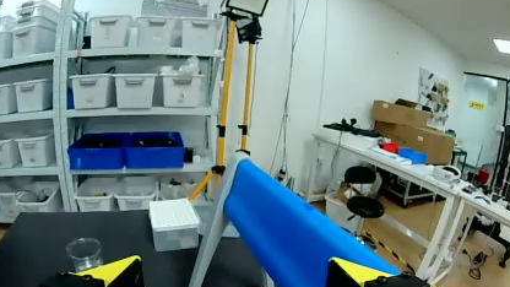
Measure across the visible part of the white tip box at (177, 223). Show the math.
Physical size ≈ 10.7 cm
Edge pixels: (151, 227), (200, 221)
Apparent size = √((200 − 151)² + (227 − 221)²) = 49 px
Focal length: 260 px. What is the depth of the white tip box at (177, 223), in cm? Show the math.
Depth = focal length × physical size / apparent size = 260 × 10.7 / 49 = 56.8 cm
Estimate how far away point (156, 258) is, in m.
0.51
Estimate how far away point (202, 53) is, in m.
1.63
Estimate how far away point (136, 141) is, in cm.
199.8
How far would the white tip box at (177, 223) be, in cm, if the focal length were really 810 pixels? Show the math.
Depth = focal length × physical size / apparent size = 810 × 10.7 / 49 = 176.9 cm
